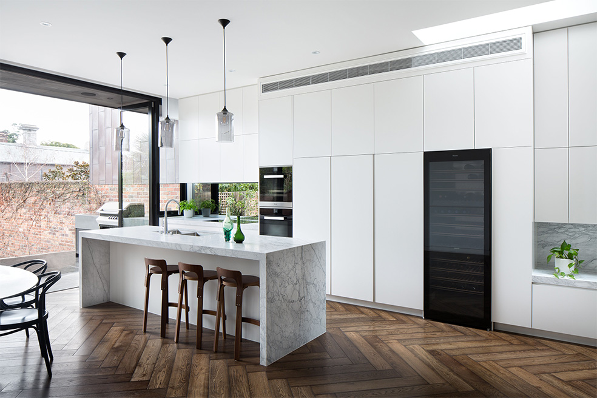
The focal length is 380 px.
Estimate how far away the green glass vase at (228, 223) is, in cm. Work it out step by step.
Edge pixels: (227, 208), (227, 241)
Actual size ≈ 29.8 cm
Size in the image = 241 - 208 = 33 px
Depth = focal length · actual size / size in the image = 380 · 29.8 / 33 = 343.2 cm
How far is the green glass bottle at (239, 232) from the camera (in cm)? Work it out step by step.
Edge pixels: (239, 215), (235, 242)
Actual size ≈ 23.7 cm
Size in the image = √((239 - 235)² + (242 - 215)²) = 27 px
Depth = focal length · actual size / size in the image = 380 · 23.7 / 27 = 333.6 cm
